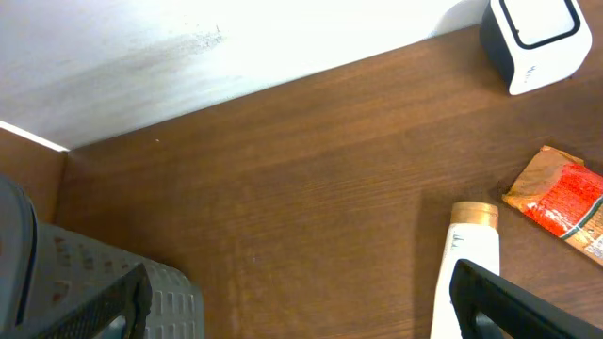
Pixel (x=331, y=279) appears at a camera distance of 396 millimetres.
Pixel (x=313, y=91) is at a depth of 514 millimetres.
The actual distance between pixel (x=393, y=299) and pixel (x=313, y=91) is close to 336 millimetres.
